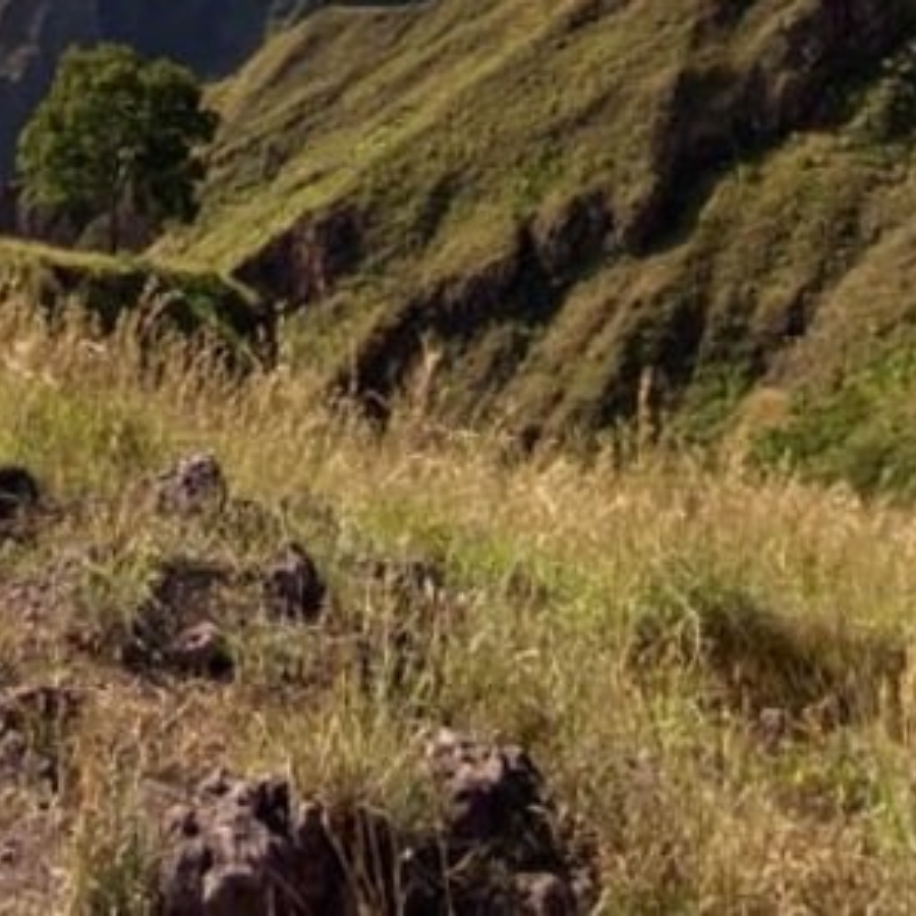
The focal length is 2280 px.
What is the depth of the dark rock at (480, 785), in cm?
426.2
